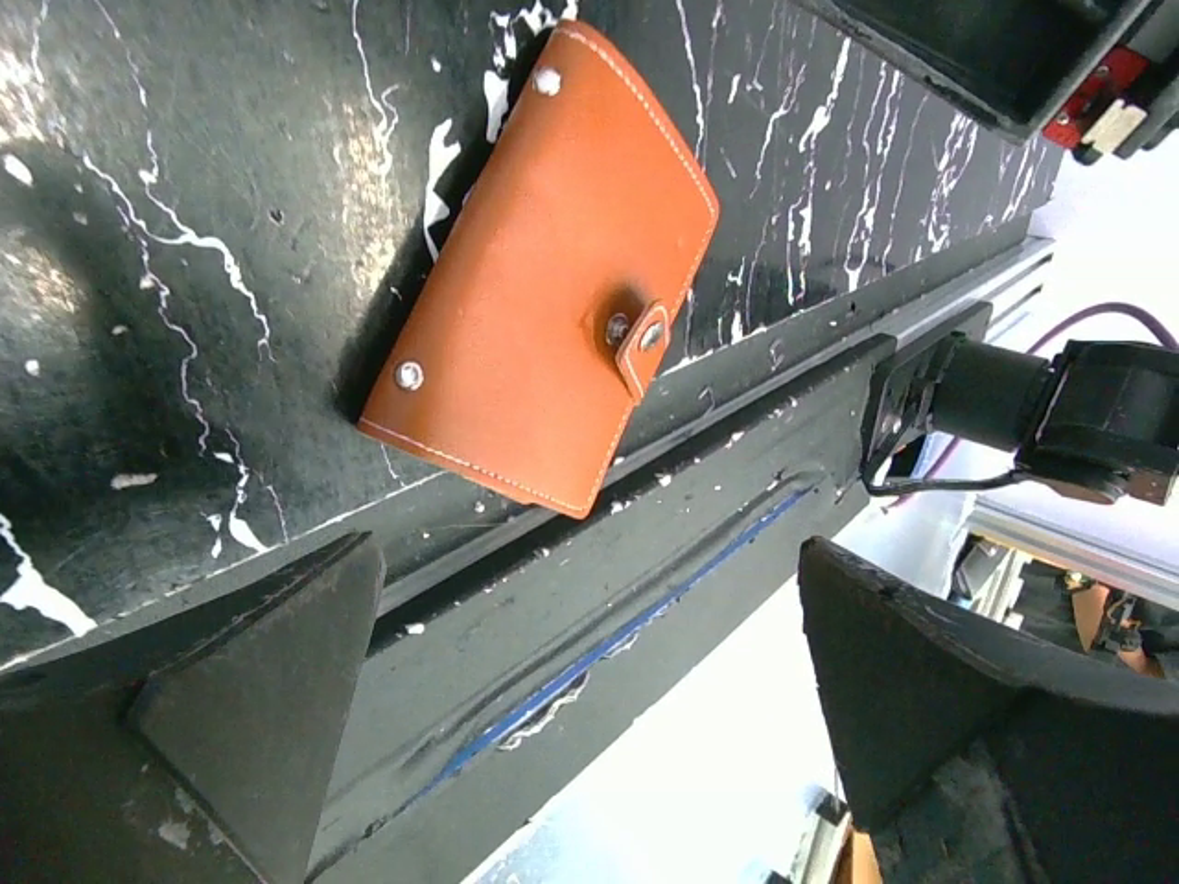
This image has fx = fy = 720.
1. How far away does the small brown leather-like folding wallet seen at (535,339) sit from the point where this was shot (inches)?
roughly 6.9 in
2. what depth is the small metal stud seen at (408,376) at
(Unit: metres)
roughly 0.158 m
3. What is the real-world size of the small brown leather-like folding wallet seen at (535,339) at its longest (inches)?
roughly 4.1 in
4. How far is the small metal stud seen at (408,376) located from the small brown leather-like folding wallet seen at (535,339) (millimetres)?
roughly 33 mm
